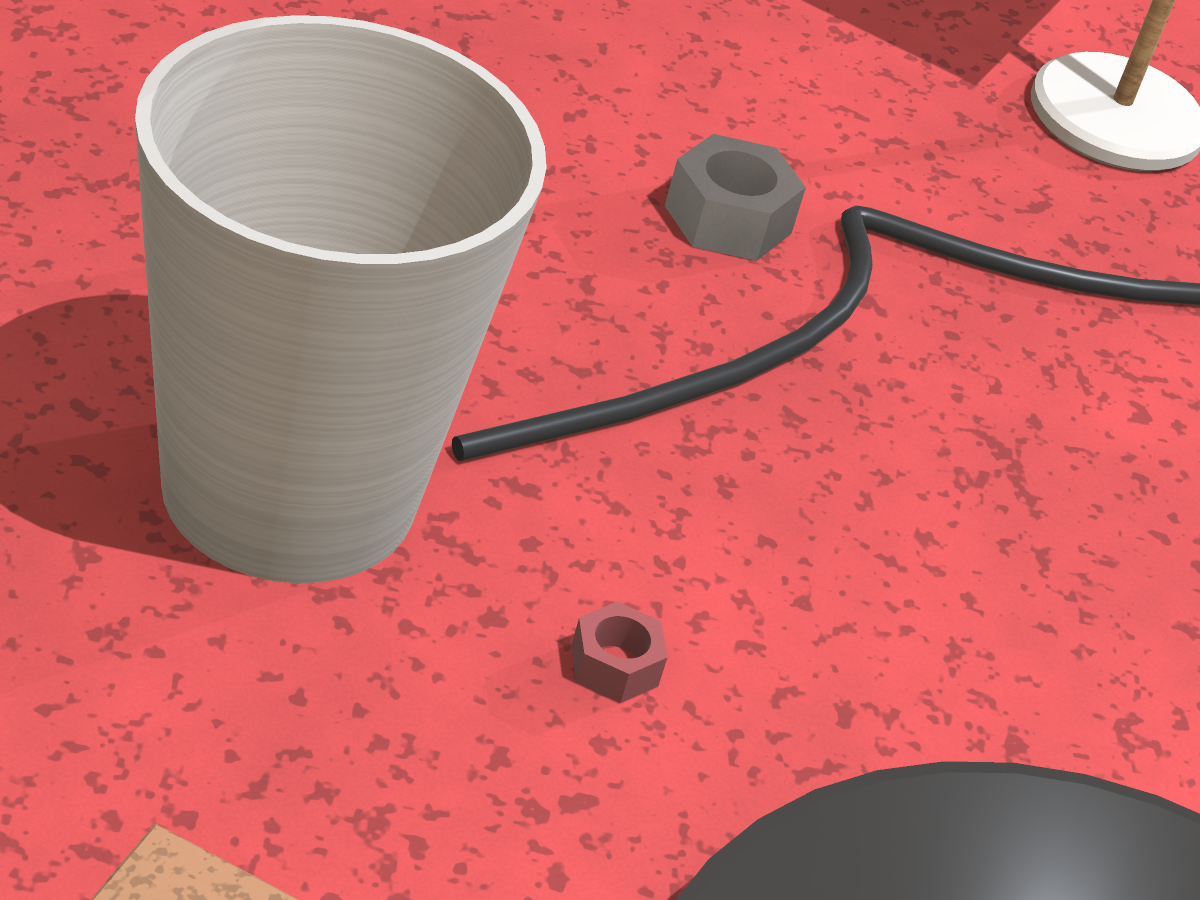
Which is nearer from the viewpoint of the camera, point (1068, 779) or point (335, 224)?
point (1068, 779)

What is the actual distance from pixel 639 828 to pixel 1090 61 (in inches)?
14.15

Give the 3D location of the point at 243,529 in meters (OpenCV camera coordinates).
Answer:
(-0.080, 0.018, 0.552)

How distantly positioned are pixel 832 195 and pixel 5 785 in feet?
1.045

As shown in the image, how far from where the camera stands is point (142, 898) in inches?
17.86

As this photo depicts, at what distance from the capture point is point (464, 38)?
742 millimetres

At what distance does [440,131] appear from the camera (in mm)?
554

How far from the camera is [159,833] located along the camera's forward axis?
1.526 ft

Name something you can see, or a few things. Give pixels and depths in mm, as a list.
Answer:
- cup (310,339): 502 mm

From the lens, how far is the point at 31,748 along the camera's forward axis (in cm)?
51.6

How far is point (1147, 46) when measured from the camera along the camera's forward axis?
2.481 feet

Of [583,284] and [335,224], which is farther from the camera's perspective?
[583,284]

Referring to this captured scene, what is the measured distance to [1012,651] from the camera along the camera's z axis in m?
0.594

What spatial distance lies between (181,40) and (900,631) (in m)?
0.280

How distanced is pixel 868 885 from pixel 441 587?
0.125 m

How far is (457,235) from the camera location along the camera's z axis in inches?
22.05

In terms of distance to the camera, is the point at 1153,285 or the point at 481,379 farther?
the point at 1153,285

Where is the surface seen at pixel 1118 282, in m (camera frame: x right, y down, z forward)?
(0.148, -0.048, 0.705)
